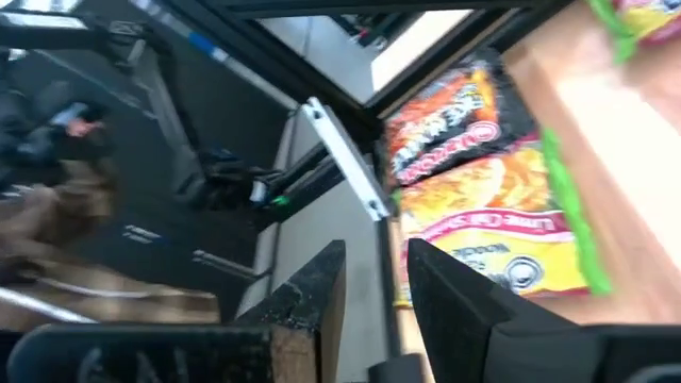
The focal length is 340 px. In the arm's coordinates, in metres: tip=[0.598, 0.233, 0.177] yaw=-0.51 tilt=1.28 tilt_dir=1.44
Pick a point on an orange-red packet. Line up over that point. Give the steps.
Orange-red packet: at (458, 118)
Where the gripper would land: (595, 355)
Gap right in the image: about -0.009 m
Gap up in the image: about 0.193 m
Image right, in the arm's axes = (cos(yaw), sin(yaw)) = (cos(-0.51), sin(-0.51)) = (0.873, -0.488)
Image up, in the arm's axes = (-sin(yaw), cos(yaw)) = (0.488, 0.873)
Move = gap right * image right + gap up * image up = -0.009 * (0.873, -0.488) + 0.193 * (0.488, 0.873) = (0.086, 0.173) m
Target = tip + move = (0.598, 0.233) + (0.086, 0.173) = (0.684, 0.406) m
Distance to move = sqrt(0.086^2 + 0.173^2) = 0.193 m
Lined up before the move (within 0.02 m)? 0.193 >= 0.02, so no
